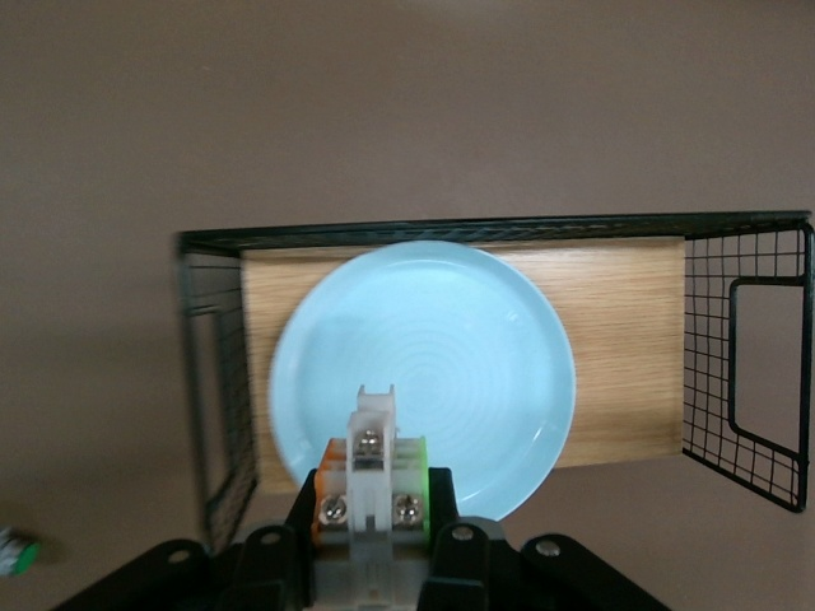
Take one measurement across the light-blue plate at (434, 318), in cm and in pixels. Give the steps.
Actual size: about 18.4 cm
Edge pixels: (277, 344), (574, 401)
Size in the image = sqrt((574 - 277)^2 + (401 - 344)^2) = 302 px
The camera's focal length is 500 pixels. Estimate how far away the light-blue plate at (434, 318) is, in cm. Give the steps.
Distance from the camera = focal length * actual size / size in the image = 500 * 18.4 / 302 = 30.5 cm
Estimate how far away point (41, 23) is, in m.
0.410
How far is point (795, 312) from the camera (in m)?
0.521
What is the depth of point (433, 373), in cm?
31.2
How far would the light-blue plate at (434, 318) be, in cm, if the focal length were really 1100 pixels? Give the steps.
Distance from the camera = focal length * actual size / size in the image = 1100 * 18.4 / 302 = 67.0 cm
